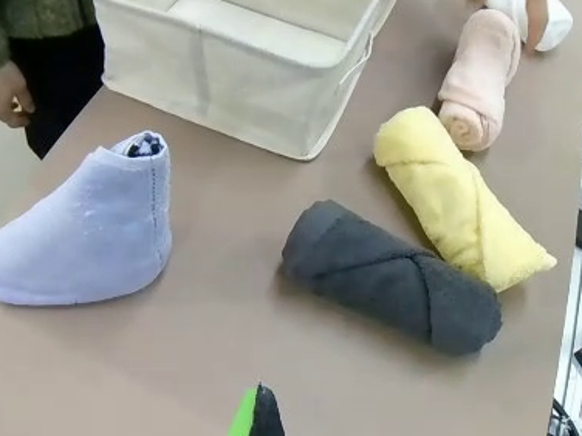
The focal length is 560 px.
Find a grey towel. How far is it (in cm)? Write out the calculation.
Position in the image: (347, 260)
Opposite edges: (292, 230), (494, 336)
Apparent span = √((494 - 292)² + (336 - 230)²) = 228 px
True span ≈ 20.7 cm
Distance from the camera = focal length × true span / apparent span = 560 × 20.7 / 228 = 50.8 cm
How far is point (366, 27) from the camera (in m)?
0.557
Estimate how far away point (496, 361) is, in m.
0.555
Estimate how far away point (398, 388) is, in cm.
51.6
